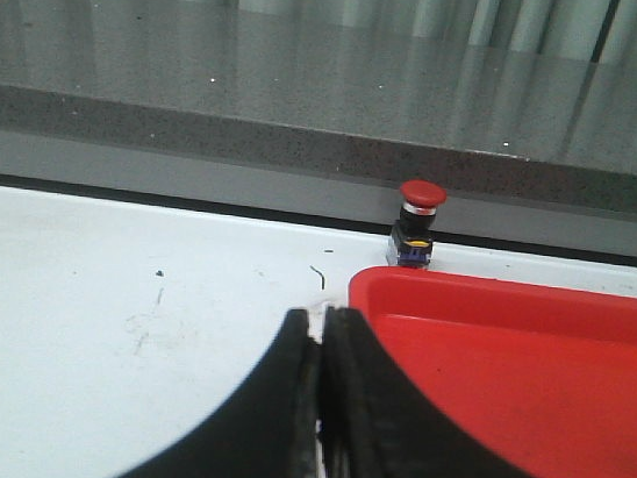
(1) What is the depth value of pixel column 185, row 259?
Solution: 18.3in
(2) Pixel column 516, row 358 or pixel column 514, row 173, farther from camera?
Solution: pixel column 514, row 173
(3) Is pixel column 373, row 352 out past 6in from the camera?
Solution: no
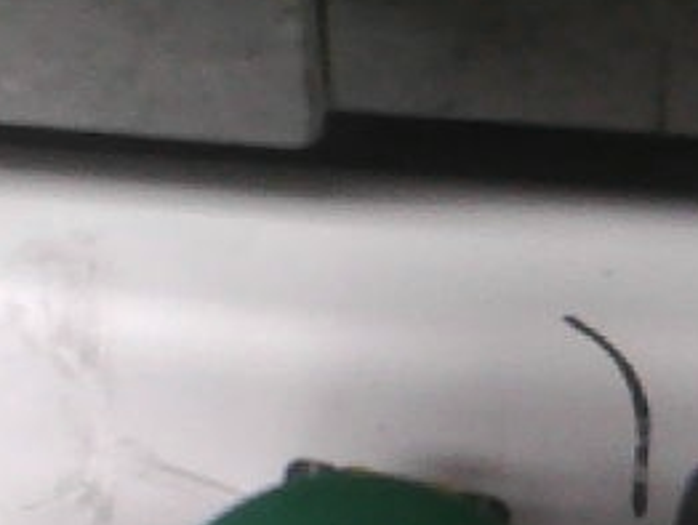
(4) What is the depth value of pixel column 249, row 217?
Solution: 7.4in
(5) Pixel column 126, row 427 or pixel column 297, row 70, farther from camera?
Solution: pixel column 126, row 427
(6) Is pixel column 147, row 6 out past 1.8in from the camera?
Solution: yes
